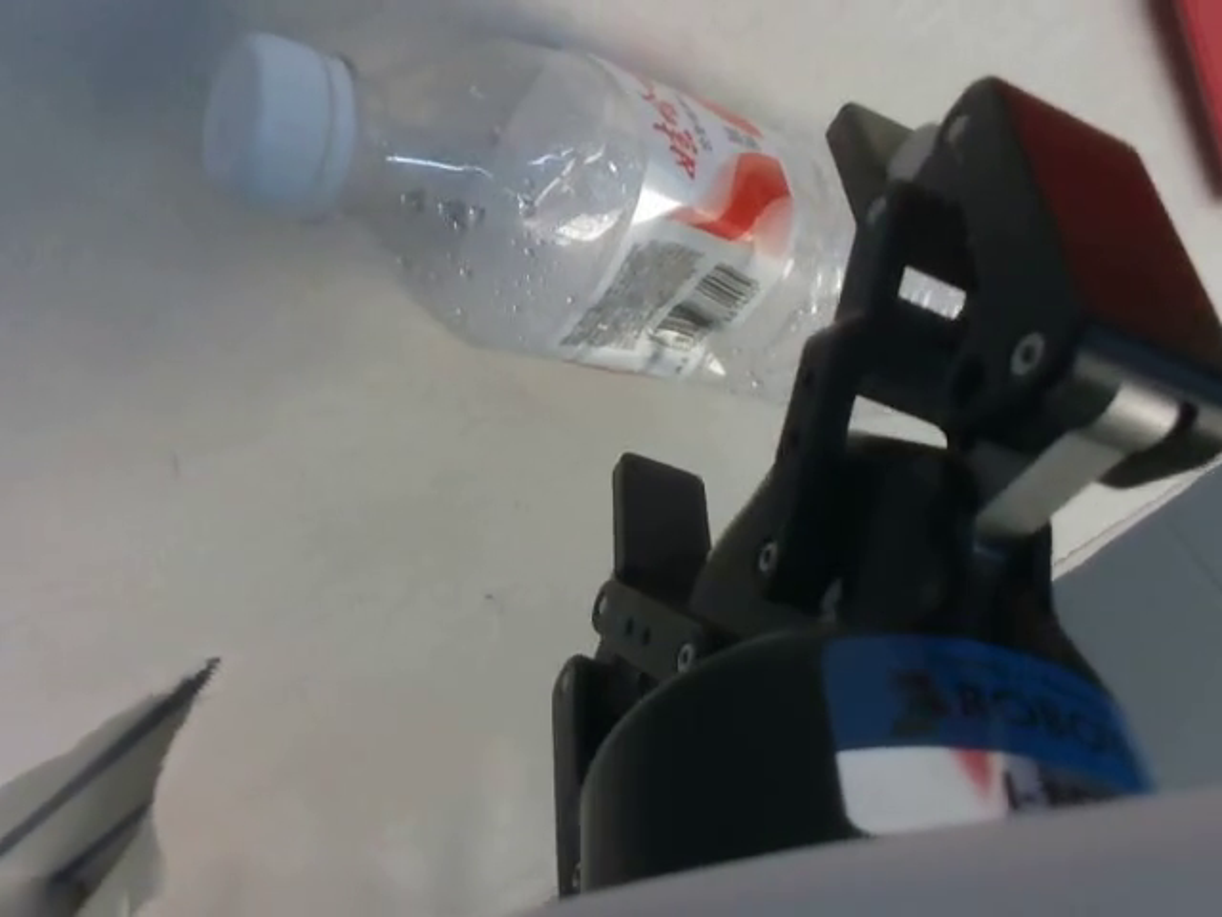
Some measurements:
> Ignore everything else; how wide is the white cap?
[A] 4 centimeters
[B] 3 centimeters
[B] 3 centimeters
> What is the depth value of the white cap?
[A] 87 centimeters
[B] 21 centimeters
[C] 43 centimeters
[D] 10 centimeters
[B] 21 centimeters
